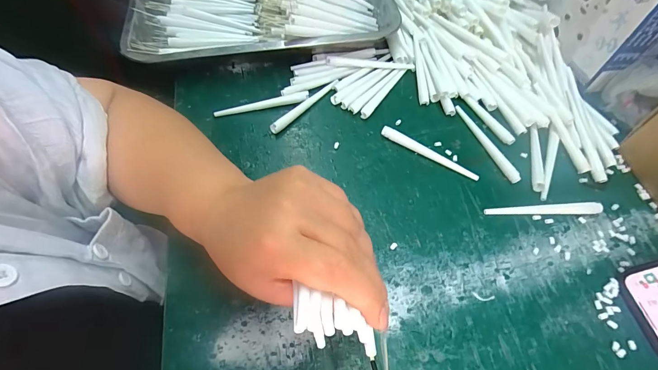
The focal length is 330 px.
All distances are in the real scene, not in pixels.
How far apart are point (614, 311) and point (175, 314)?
0.372m

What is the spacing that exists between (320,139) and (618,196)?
318mm

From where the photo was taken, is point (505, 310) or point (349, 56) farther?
point (349, 56)

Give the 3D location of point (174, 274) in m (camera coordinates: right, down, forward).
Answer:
(-0.136, 0.079, 0.287)

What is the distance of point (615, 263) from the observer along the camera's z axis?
310 mm

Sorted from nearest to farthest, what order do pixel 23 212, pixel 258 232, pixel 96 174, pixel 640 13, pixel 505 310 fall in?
pixel 258 232
pixel 23 212
pixel 96 174
pixel 505 310
pixel 640 13

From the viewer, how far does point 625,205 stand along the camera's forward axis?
0.342 meters

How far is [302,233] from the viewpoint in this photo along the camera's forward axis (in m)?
0.170

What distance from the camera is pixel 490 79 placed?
16.15 inches

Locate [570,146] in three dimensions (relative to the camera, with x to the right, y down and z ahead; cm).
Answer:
(26.4, -4.2, 36.5)

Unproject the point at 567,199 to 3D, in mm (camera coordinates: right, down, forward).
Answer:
(241, 14, 337)

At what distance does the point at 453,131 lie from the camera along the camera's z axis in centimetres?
38.5

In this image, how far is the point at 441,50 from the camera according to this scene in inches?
16.95

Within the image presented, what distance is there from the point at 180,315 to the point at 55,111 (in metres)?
0.182

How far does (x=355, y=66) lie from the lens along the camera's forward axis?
419mm

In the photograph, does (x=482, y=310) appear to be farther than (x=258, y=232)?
Yes

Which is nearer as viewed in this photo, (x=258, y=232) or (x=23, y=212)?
(x=258, y=232)

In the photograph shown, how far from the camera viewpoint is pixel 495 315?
0.283 meters

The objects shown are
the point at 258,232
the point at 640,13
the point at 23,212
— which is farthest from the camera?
the point at 640,13

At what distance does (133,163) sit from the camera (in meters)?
0.261

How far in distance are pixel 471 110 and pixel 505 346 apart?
0.257 m

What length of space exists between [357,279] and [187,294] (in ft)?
0.612
